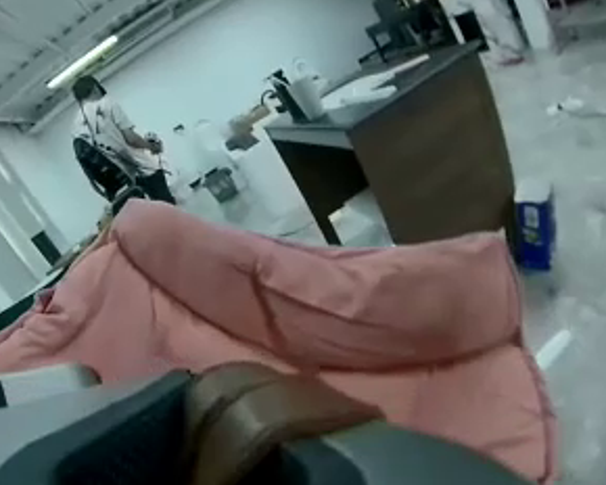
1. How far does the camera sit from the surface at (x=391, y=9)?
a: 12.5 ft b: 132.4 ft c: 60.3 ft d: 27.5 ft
a
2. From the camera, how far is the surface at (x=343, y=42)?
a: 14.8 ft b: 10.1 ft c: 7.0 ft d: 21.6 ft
a
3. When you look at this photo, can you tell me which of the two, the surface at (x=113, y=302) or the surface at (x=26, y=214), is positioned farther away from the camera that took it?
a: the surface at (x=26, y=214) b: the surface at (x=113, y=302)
a
